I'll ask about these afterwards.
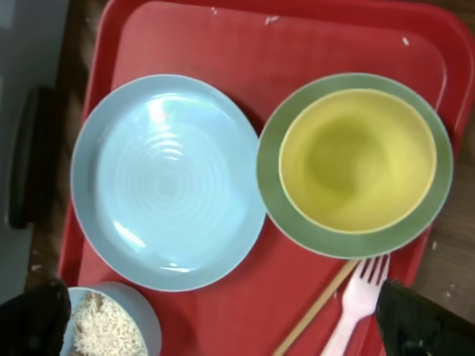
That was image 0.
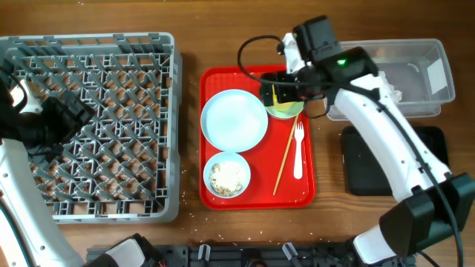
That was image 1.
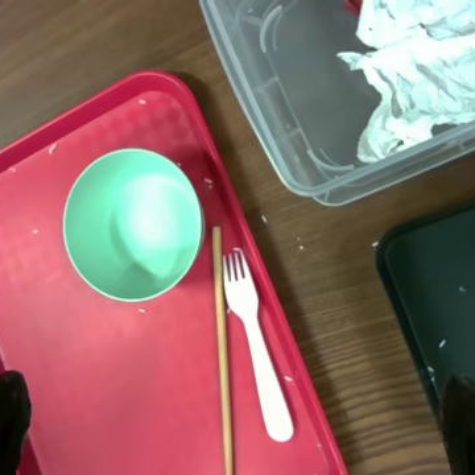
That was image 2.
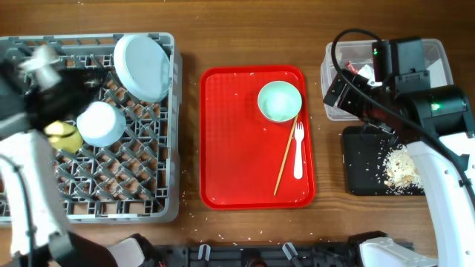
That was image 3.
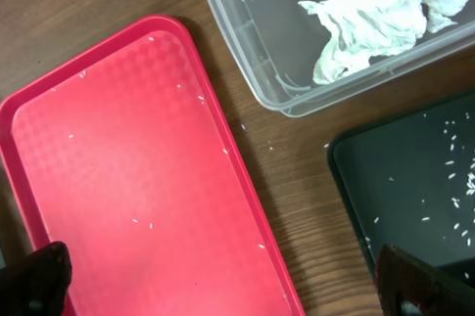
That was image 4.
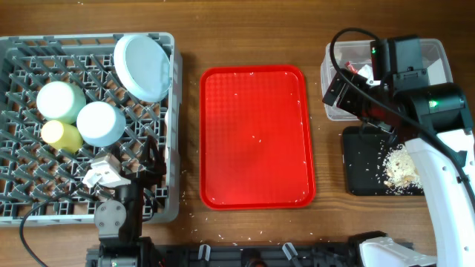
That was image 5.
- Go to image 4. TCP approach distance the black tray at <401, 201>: 7.6in.
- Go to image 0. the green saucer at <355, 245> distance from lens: 8.4in.
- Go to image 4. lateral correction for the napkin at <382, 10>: Right.
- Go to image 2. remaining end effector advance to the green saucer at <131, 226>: 10.5in.
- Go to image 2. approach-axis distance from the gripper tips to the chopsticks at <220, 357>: 8.5in.
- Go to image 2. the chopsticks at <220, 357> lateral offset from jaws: 0.5in left.
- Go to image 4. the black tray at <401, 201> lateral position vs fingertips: 7.0in right.
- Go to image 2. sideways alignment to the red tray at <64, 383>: 6.4in left.
